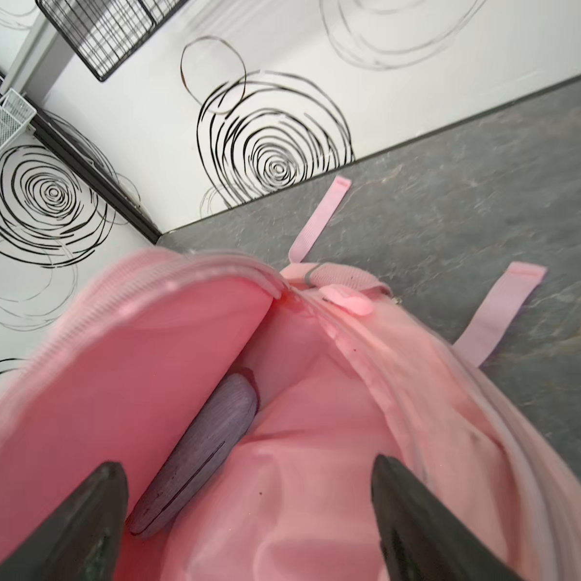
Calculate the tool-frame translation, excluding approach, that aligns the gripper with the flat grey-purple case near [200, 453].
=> Left: 1.4 inches / down: 5.5 inches
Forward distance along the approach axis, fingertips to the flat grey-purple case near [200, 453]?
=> 4.5 inches
